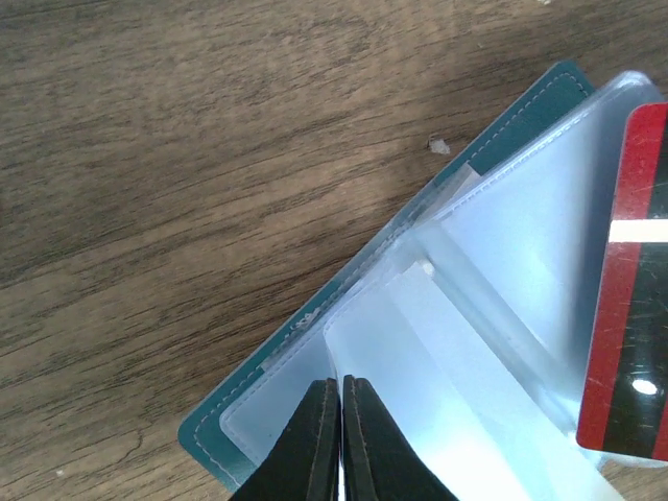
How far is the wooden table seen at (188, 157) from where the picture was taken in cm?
11.6
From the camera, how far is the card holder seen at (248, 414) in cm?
10.5
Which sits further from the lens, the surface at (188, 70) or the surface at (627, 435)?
surface at (188, 70)
